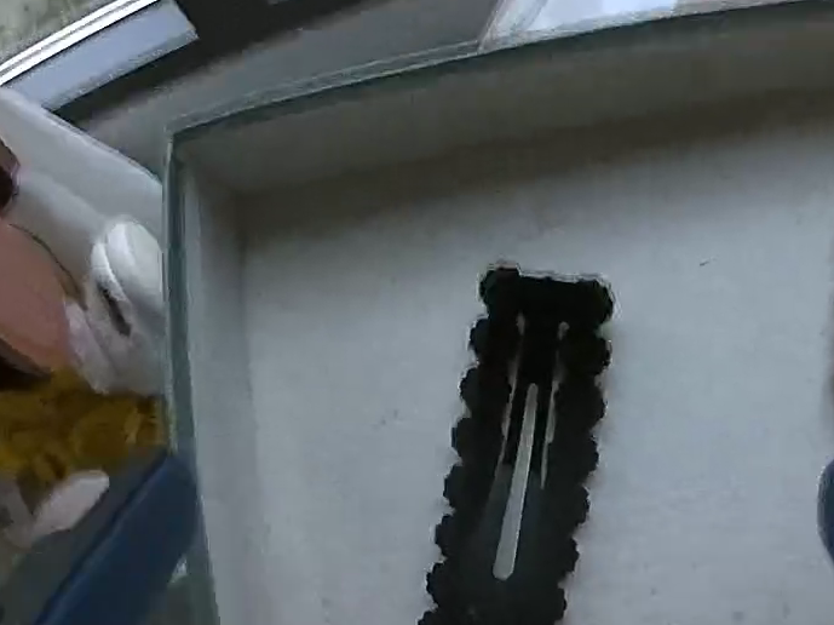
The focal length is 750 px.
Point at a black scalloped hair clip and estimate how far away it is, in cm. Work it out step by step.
Location: (533, 402)
Edges: (458, 457), (586, 480)
Apparent size = √((586 − 458)² + (480 − 457)²) = 130 px
Physical size ≈ 2.6 cm
Depth = focal length × physical size / apparent size = 750 × 2.6 / 130 = 15.0 cm
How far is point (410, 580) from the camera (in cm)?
14.5
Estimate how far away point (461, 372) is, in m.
0.158
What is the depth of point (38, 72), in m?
0.695
